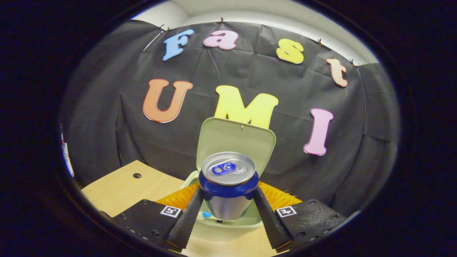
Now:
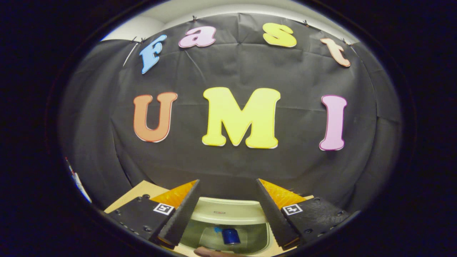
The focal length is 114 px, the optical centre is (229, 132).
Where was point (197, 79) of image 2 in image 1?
[213, 75]
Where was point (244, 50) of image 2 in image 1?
[257, 59]
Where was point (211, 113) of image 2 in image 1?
[219, 106]
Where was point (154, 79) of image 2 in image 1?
[173, 67]
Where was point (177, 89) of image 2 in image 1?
[193, 80]
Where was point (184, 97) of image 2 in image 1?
[198, 88]
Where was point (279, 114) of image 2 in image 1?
[274, 116]
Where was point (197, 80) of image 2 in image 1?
[213, 76]
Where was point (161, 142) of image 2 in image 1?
[167, 123]
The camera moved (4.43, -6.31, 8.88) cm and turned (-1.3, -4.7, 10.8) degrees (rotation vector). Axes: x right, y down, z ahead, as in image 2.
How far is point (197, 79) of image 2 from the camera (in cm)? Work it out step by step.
Same point in image 1: (213, 75)
Lens distortion: too large to triangulate
Depth by eye ≈ 48.1 cm
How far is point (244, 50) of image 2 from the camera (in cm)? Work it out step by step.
Same point in image 1: (257, 59)
Lens distortion: too large to triangulate
Depth by eye ≈ 41.7 cm
